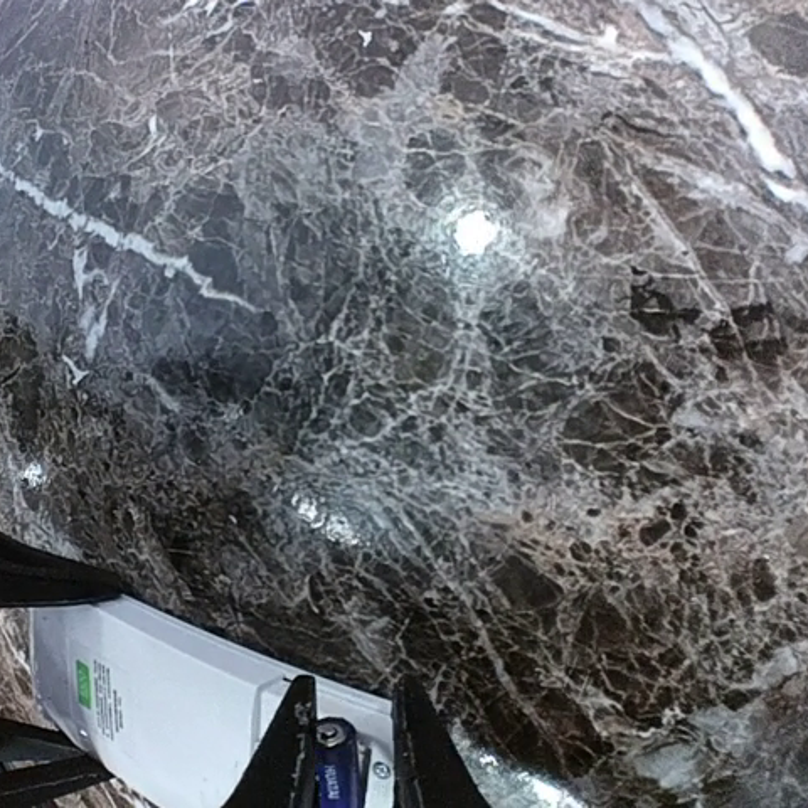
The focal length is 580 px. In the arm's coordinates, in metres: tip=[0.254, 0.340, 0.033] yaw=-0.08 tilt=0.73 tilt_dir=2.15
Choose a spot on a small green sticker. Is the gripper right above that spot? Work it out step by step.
Small green sticker: pixel (83, 669)
Going straight down, the gripper lands at: (355, 698)
Error right in the image ~ -0.094 m
Error up in the image ~ -0.018 m, after correcting for the viewing angle (in raw pixels, the point is above the landing spot)
Image right, in the arm's axes = (cos(yaw), sin(yaw)) = (cos(-0.08), sin(-0.08)) = (0.997, -0.080)
Image up, in the arm's axes = (-sin(yaw), cos(yaw)) = (0.080, 0.997)
Move = error right * image right + error up * image up = -0.094 * (0.997, -0.080) + (-0.018) * (0.080, 0.997) = (-0.095, -0.010) m
Target = tip + move = (0.254, 0.340) + (-0.095, -0.010) = (0.159, 0.330) m
Length of the move = sqrt((-0.095)**2 + (-0.010)**2) = 0.096 m
Lined up (within 0.02 m)? 0.096 >= 0.02, so no
